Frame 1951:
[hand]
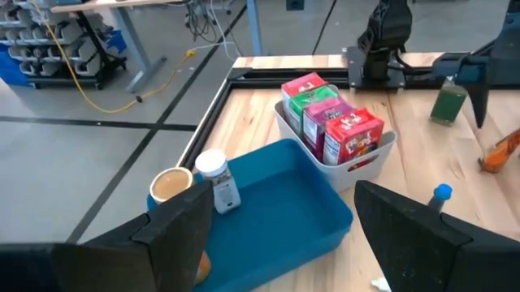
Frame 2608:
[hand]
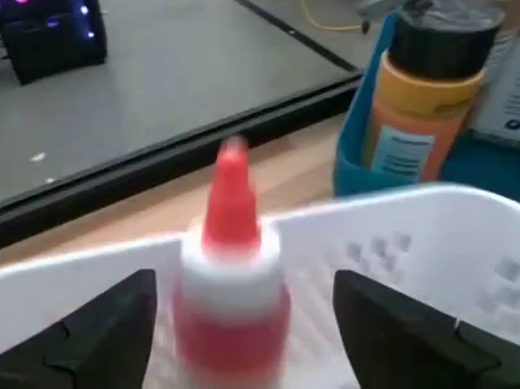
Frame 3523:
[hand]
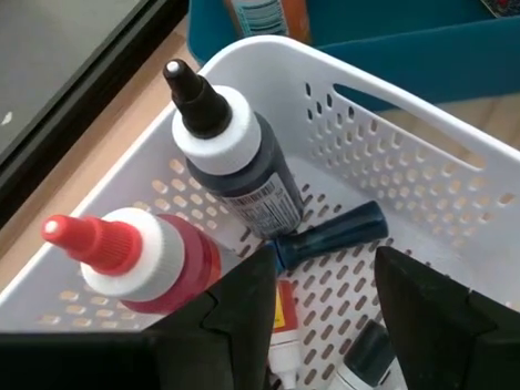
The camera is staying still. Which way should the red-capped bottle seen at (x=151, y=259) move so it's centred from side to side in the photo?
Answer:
right
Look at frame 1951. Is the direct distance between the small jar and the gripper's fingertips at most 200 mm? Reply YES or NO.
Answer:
NO.
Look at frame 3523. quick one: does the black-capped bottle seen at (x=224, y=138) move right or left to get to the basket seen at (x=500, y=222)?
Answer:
right
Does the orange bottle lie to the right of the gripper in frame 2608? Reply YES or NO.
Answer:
YES.
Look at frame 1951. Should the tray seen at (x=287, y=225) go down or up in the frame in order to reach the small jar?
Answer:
up
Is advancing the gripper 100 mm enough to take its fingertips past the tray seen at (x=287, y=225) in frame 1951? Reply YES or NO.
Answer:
NO.
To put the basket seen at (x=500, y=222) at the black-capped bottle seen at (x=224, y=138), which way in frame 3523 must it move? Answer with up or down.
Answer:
up
